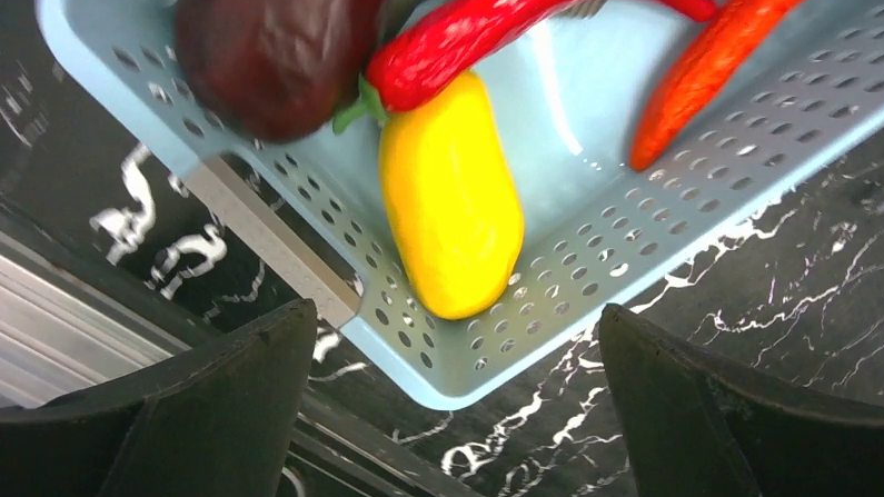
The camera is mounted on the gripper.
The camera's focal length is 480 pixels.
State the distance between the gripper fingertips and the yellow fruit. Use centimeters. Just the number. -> 7.7
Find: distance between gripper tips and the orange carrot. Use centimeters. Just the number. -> 15.9
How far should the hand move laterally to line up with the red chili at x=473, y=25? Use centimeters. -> 0.6 right
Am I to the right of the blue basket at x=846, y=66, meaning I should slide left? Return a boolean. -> false
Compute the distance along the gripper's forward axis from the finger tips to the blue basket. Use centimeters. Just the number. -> 10.3
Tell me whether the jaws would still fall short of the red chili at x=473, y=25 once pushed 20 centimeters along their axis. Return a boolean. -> false
